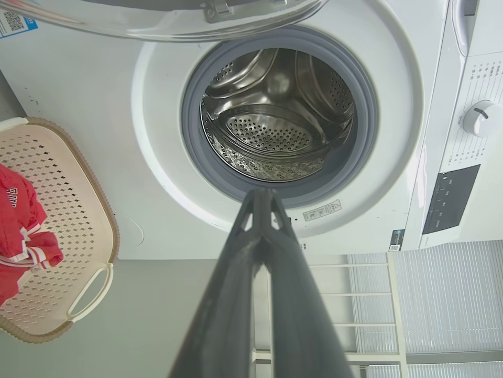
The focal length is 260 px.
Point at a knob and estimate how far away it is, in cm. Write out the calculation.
Location: (483, 114)
Edges: (476, 135), (490, 101)
Size in pixels = √((490 − 476)² + (135 − 101)²) = 37 px
Physical size ≈ 5.5 cm
Depth = focal length × physical size ÷ size in pixels = 260 × 5.5 ÷ 37 = 38.6 cm
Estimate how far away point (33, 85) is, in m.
0.435
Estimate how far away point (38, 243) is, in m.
0.410
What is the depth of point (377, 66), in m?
0.387
